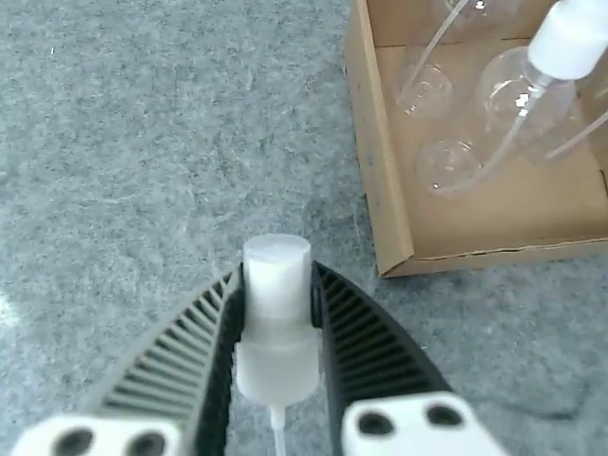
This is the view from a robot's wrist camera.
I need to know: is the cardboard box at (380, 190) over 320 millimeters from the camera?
No.

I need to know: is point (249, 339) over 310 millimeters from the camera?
No.

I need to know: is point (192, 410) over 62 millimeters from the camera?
Yes.

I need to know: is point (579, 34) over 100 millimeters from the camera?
Yes.

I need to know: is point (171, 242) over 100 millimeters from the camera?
Yes.

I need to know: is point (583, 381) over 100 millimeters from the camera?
Yes.

